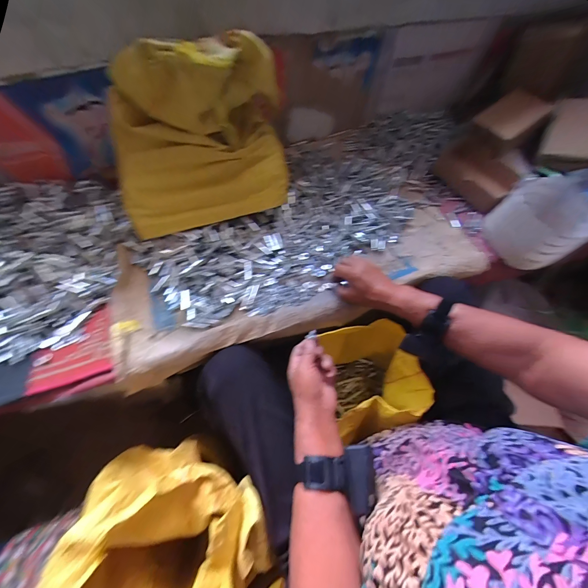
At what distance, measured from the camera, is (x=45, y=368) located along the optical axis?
1.488 feet

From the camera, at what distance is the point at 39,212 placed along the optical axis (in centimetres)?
60.4

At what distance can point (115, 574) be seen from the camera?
41.5 centimetres

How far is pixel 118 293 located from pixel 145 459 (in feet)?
1.051

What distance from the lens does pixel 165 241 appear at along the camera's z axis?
0.597m

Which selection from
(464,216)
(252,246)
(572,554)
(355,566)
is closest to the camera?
(572,554)

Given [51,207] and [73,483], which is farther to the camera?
[73,483]

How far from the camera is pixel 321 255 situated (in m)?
0.591

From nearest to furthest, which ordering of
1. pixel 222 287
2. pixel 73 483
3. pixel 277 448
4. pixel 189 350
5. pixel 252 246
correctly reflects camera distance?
pixel 277 448 < pixel 189 350 < pixel 222 287 < pixel 252 246 < pixel 73 483

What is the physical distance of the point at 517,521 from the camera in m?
0.199

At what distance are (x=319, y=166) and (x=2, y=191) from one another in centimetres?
77.5

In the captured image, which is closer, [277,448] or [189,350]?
[277,448]

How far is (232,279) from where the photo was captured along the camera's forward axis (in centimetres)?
55.0

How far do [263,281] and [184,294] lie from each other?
0.514 feet

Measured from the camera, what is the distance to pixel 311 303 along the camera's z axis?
0.537m

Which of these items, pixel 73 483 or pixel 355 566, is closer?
pixel 355 566

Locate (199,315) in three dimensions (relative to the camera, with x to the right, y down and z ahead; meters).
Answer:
(-0.175, 0.040, 0.502)

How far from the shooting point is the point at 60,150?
0.632 meters

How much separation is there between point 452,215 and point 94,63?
859 millimetres

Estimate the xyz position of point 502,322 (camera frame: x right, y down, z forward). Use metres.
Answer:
(0.296, 0.040, 0.383)

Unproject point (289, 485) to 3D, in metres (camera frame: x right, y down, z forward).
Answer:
(-0.007, 0.278, 0.391)

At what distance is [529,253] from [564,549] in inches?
22.47

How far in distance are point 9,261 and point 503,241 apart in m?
1.012
